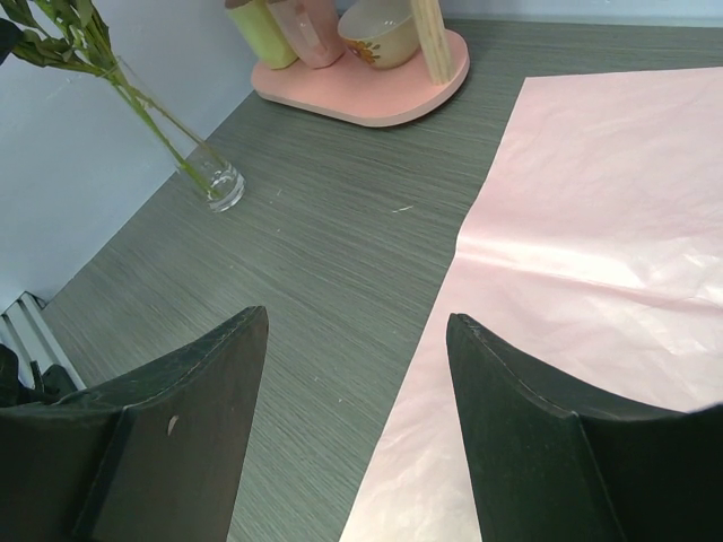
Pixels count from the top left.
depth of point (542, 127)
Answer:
about 467 mm
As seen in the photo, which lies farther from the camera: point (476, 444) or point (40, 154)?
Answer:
point (40, 154)
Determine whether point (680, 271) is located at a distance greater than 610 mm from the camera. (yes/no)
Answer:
no
